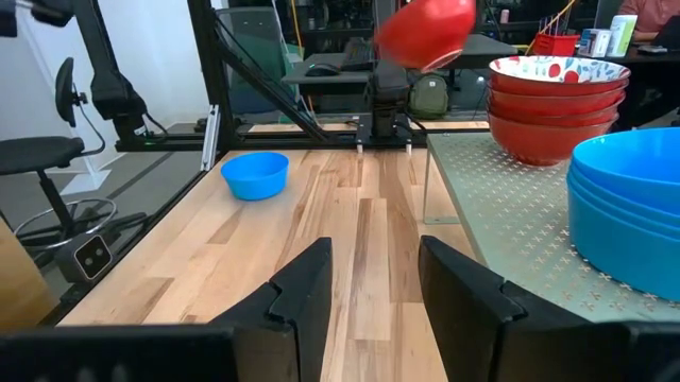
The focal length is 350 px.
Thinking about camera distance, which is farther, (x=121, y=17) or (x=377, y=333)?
(x=121, y=17)

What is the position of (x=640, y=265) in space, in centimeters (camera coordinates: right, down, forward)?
(16.2, 4.0, 18.9)

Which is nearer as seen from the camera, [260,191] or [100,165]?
[260,191]

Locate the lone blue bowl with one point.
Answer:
[256, 172]

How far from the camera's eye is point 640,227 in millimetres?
178

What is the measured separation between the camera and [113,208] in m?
2.139

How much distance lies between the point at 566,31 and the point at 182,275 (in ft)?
9.594

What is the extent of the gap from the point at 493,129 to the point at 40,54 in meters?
2.741

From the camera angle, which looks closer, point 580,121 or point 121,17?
point 580,121

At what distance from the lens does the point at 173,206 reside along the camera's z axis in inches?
23.15

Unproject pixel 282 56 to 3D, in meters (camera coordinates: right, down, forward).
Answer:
(-0.523, -1.099, 2.761)

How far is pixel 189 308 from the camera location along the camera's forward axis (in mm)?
385

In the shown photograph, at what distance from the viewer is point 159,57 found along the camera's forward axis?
332.9 cm

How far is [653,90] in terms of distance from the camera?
7.893 ft

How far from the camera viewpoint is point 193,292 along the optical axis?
1.332ft

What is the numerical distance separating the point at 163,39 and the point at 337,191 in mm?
3579

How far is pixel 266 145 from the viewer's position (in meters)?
0.806

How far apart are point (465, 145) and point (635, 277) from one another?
0.241 meters
